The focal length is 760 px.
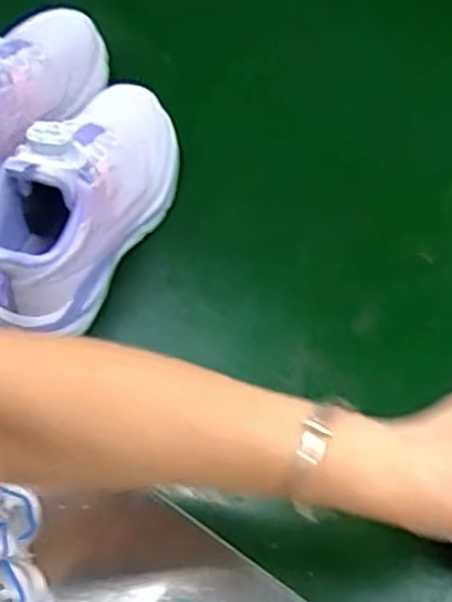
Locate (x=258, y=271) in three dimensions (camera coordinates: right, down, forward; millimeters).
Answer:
(24, -20, 567)

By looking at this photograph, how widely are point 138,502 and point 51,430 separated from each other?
13.6 centimetres

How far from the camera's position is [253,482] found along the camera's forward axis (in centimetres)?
37.2

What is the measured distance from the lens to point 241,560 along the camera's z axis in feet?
1.469

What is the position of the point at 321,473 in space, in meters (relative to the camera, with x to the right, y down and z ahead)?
(0.048, 0.086, 0.371)

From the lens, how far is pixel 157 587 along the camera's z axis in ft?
1.449

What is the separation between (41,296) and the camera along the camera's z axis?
49.2 cm

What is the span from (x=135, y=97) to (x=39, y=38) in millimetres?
80

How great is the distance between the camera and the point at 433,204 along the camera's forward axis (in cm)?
58.2

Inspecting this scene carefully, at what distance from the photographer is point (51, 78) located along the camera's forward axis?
23.17 inches

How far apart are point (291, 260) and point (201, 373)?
0.202m

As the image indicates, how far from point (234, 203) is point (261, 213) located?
0.022m

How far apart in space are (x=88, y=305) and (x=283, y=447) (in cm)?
21.3

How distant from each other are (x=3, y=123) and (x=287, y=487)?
33.1 centimetres

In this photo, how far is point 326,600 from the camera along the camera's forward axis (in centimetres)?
46.2

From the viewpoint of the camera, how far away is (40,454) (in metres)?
0.353

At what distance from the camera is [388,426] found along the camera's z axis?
1.274ft

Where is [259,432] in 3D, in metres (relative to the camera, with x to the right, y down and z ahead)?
(0.016, 0.064, 0.366)
